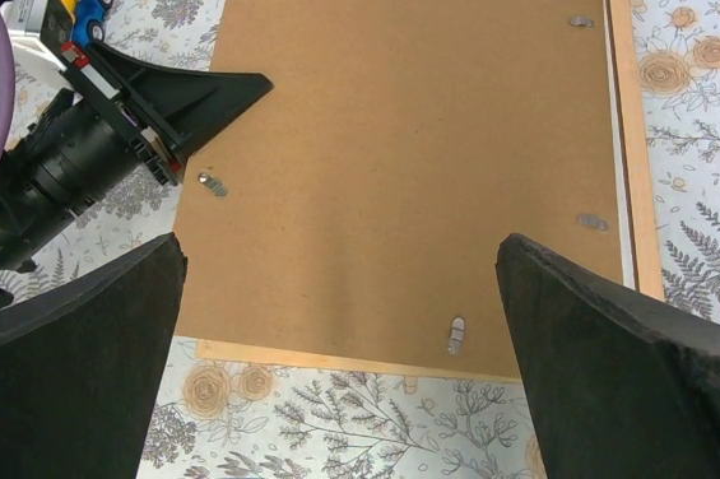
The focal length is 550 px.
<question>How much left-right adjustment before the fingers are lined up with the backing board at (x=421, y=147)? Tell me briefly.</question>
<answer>Approximately 5.5 centimeters to the right.</answer>
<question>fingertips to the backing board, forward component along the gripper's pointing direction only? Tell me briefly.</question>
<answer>Something like 17.7 centimeters.</answer>
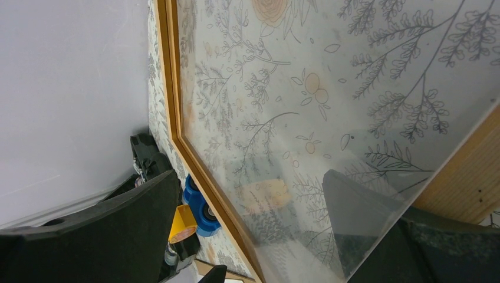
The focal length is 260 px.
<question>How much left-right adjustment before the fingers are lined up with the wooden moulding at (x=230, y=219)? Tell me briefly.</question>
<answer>Approximately 2.6 centimeters to the left.</answer>
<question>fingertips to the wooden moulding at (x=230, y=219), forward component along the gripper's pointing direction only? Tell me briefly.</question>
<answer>Something like 4.7 centimeters.</answer>
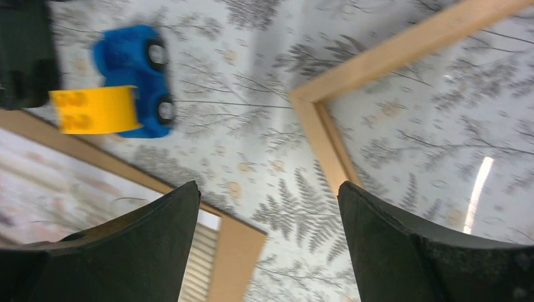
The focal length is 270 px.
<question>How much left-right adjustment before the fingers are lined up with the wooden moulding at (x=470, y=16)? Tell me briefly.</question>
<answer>Approximately 11.3 centimeters to the right.</answer>
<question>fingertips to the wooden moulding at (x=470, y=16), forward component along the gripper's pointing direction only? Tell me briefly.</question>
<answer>Something like 7.5 centimeters.</answer>
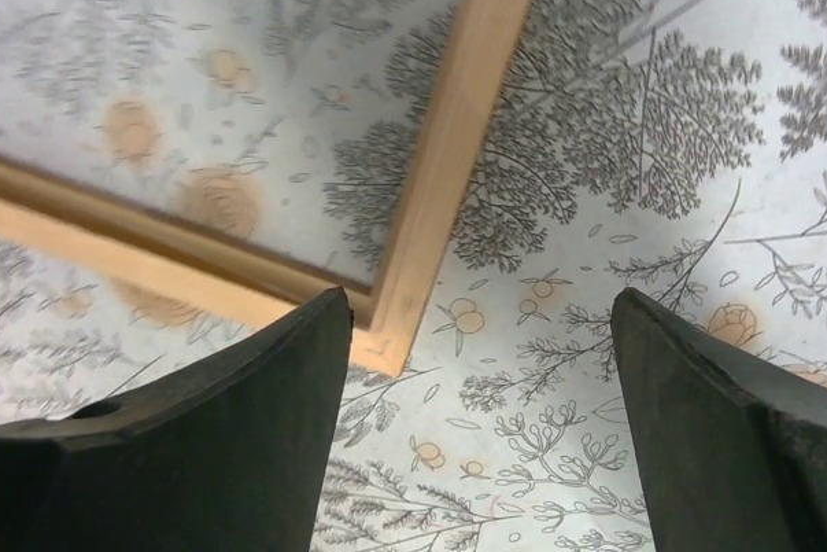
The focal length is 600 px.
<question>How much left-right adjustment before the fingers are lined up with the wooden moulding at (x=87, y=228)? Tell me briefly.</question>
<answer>Approximately 13.6 centimeters to the left.</answer>
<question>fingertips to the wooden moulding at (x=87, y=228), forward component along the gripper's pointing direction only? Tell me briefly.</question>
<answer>Something like 4.9 centimeters.</answer>
